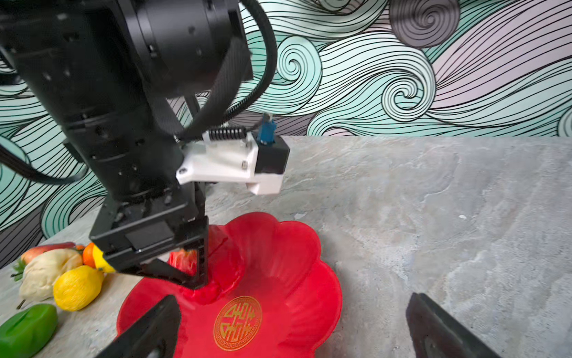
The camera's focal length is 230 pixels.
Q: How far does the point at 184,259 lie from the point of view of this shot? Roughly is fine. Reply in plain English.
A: Looks like 22 centimetres.
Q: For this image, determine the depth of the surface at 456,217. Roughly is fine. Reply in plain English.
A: Its depth is about 33 centimetres.
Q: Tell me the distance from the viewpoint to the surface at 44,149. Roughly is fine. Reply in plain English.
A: Around 58 centimetres.
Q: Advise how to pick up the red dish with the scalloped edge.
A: Grip it gently by the rim and keep it level.
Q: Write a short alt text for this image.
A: Robot arm working over a red dish
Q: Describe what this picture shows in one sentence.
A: A black robot arm reaches over a red, petal-edged dish on a grey marbled surface, with colorful produce-like items at the left and a swirl-patterned backdrop behind.
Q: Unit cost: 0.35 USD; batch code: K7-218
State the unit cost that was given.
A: 0.35 USD
